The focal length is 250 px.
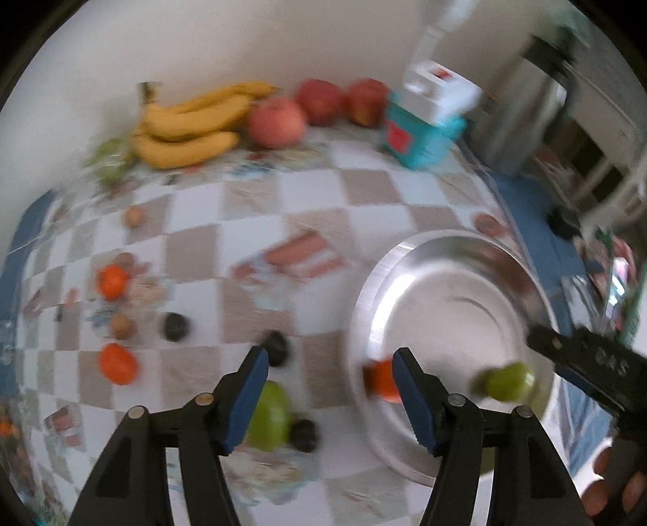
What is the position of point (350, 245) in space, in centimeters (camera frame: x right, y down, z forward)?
(2.1, -3.7, 23.4)

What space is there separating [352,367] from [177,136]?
1.087 ft

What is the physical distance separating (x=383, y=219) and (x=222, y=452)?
0.24m

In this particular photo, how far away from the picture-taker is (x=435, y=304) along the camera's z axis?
0.22m

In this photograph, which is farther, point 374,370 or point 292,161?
point 292,161

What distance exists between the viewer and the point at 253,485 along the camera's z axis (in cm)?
14.7

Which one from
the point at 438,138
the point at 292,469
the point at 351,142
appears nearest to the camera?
the point at 292,469

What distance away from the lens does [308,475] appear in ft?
0.51

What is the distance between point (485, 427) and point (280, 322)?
171 millimetres

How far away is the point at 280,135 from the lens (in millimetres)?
257

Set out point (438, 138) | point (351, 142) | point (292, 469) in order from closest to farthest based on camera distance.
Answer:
point (292, 469)
point (438, 138)
point (351, 142)

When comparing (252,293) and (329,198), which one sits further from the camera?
(329,198)

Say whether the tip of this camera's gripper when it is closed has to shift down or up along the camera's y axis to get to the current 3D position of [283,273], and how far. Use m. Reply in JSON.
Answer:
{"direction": "up", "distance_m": 0.045}

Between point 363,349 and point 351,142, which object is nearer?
point 363,349

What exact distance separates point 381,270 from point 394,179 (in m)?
0.15

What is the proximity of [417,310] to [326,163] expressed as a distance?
0.20 meters

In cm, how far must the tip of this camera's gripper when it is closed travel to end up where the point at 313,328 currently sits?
7.4

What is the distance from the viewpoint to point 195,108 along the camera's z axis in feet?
0.79

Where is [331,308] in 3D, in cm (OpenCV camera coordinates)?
(0.3, 2.0, 21.1)

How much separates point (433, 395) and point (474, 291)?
0.630 ft

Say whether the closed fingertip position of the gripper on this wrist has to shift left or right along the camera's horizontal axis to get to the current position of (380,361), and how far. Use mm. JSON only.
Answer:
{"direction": "right", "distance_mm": 43}

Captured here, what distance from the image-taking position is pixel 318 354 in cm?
19.6

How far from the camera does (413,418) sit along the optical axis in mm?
80

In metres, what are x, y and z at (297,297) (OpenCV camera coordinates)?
(-0.027, 0.011, 0.213)

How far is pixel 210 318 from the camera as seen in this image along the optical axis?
20.0 centimetres

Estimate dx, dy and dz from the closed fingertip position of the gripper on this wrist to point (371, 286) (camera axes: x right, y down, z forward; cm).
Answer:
(3.3, -3.3, 5.6)

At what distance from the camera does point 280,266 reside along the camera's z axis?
0.727 ft
